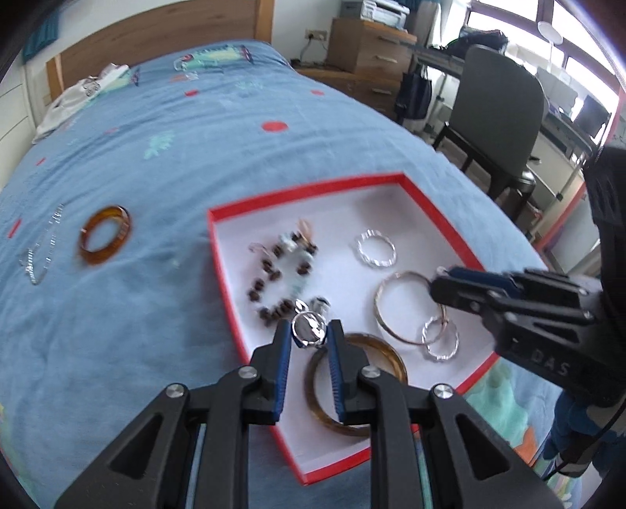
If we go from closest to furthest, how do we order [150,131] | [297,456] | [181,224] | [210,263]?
1. [297,456]
2. [210,263]
3. [181,224]
4. [150,131]

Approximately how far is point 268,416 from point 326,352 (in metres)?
0.103

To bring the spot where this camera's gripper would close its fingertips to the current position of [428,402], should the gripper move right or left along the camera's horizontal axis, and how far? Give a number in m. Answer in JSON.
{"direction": "right", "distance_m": 0.040}

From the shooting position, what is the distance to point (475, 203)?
0.293 metres

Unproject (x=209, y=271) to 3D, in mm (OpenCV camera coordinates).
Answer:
(-81, 6, 183)

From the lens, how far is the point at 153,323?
15.2 cm

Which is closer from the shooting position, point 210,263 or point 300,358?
point 300,358

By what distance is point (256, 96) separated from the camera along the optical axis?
0.476 metres

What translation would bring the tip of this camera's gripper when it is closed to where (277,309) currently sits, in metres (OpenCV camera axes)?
(-0.024, -0.001, 0.044)

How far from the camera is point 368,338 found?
169 mm

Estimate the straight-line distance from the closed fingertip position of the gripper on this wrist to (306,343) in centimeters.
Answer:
1.0

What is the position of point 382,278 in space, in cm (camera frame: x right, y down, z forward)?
(6.4, 1.3, 20.5)

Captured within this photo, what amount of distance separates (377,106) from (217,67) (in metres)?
1.177

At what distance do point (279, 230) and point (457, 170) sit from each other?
1.222ft

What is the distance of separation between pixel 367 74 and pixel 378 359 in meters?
1.730

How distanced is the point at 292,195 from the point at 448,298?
151 mm

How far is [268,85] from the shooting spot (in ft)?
1.806

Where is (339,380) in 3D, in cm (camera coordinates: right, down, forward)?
(1.0, 4.0, 7.6)

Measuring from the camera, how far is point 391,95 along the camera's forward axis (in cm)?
138.8

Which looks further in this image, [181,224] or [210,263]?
[181,224]

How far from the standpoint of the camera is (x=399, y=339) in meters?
0.172

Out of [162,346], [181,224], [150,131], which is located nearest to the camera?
[162,346]

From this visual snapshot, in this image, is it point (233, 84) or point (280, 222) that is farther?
point (233, 84)

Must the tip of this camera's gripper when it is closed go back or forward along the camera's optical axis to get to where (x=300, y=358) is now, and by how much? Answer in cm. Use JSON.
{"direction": "forward", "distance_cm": 2.9}

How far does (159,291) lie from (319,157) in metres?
0.252

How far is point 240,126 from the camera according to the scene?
1.161ft

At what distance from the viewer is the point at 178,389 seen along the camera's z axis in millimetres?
63
